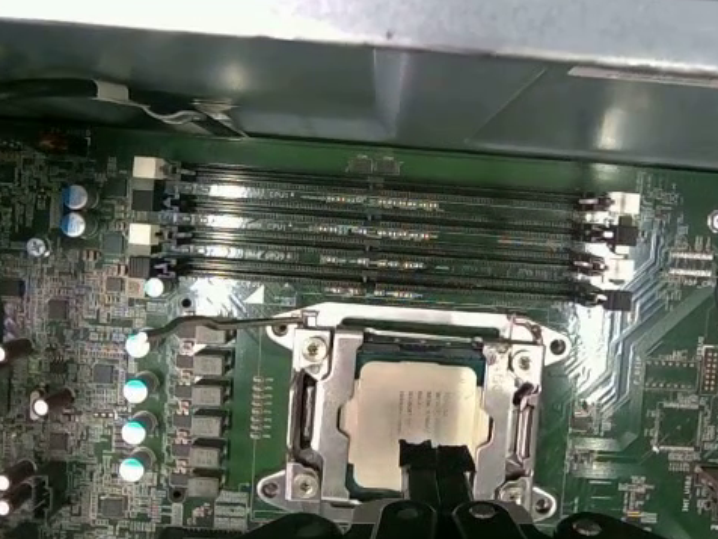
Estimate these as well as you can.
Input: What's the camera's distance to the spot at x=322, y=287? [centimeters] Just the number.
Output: 20.5
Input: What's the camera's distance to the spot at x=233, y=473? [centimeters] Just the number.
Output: 21.3
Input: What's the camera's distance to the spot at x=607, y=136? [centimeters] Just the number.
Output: 15.4
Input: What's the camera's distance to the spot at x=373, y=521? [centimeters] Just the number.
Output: 11.5
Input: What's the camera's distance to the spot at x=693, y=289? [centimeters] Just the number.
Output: 20.0
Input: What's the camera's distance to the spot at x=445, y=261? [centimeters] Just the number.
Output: 20.1
